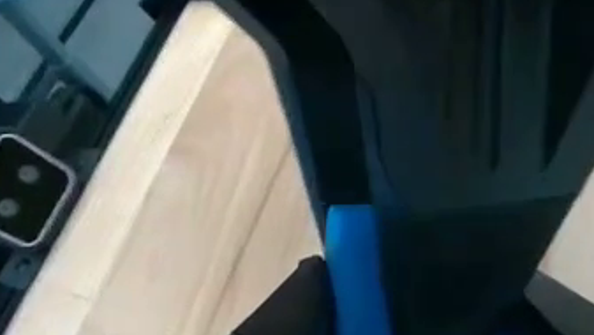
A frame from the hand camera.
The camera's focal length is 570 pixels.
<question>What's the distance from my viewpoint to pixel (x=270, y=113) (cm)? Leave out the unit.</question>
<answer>27.5</answer>
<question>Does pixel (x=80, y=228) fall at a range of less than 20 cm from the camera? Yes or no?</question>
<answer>No.</answer>
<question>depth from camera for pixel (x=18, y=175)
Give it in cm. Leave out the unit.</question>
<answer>28.0</answer>
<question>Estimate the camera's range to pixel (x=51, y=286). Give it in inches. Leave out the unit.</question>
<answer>11.1</answer>
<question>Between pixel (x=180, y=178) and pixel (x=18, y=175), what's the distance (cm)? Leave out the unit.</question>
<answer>7.4</answer>
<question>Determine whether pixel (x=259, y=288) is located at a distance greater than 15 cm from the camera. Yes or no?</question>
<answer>Yes.</answer>
